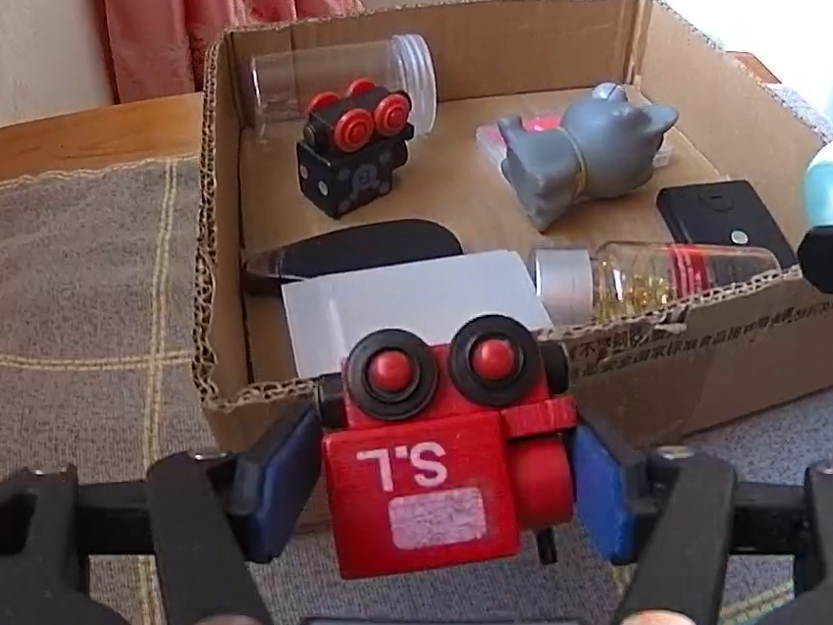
Let's figure out how wide the red toy train located at (x=442, y=447) is. [centimeters] Roughly is fine.
5
Say the depth of the red toy train located at (x=442, y=447). [centimeters] Roughly is fine.
13
